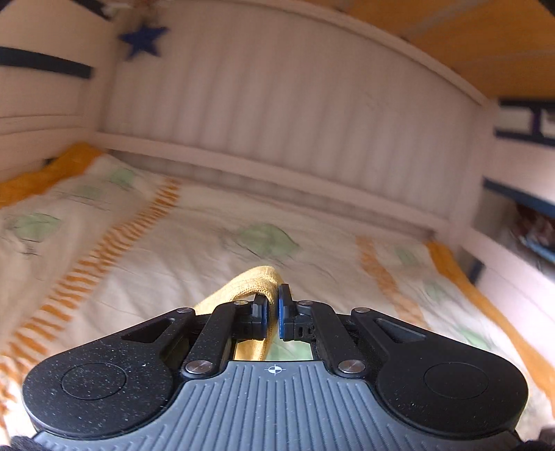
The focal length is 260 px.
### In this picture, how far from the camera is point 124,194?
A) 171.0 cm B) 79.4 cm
B

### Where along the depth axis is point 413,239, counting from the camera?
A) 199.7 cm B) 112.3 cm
B

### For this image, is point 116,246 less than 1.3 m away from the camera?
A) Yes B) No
A

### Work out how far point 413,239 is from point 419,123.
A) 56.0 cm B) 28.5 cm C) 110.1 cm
A

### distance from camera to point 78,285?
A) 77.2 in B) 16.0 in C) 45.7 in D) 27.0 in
B

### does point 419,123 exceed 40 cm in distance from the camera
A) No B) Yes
B

